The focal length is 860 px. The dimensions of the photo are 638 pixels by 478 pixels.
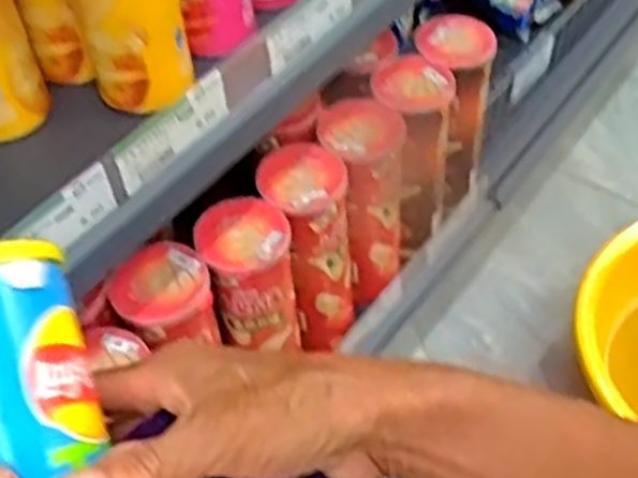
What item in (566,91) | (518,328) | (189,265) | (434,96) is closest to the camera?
(189,265)

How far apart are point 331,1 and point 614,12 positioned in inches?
26.02

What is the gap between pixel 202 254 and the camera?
2.060 feet

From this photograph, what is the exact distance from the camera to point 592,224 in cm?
107.8

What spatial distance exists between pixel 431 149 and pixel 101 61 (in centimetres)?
31.3

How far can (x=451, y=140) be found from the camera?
814mm

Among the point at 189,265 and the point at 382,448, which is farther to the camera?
the point at 189,265

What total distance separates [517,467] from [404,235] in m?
0.535

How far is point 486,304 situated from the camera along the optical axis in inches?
38.83

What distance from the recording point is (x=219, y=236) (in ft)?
2.090

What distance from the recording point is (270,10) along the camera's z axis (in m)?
0.653

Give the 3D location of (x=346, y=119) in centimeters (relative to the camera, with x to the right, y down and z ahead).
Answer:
(2.3, -10.0, 71.5)

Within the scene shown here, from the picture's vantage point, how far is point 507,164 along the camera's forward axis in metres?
0.976

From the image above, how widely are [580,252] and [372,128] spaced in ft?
1.540

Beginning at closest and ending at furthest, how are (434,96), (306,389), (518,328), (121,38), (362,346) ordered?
(306,389) → (121,38) → (434,96) → (362,346) → (518,328)

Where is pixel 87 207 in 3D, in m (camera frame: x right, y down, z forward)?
(-0.137, -0.019, 0.506)

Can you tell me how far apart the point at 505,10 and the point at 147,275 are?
0.666 meters

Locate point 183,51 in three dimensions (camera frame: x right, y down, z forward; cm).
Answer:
(-9.2, -12.8, 58.5)

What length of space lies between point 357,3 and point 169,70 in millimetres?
166

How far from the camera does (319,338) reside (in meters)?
0.776

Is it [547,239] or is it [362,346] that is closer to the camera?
[362,346]

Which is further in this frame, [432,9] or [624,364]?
[432,9]

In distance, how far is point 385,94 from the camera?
2.412ft
